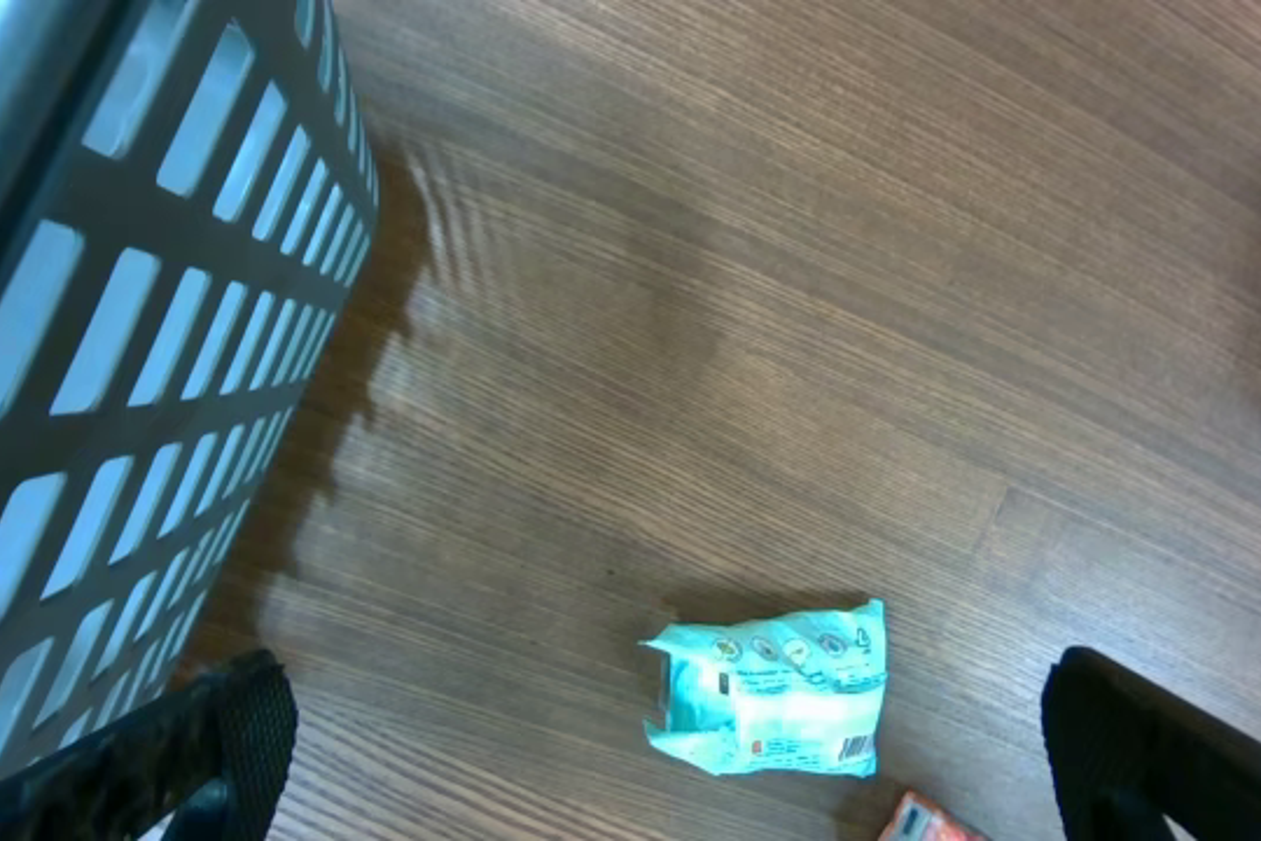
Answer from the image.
**how long is the thing, the teal packet at (771, 692)
a) 336 mm b) 223 mm c) 148 mm d) 98 mm**
d) 98 mm

**40 mm: is the teal packet at (771, 692) wider than that?
a) No b) Yes**
b) Yes

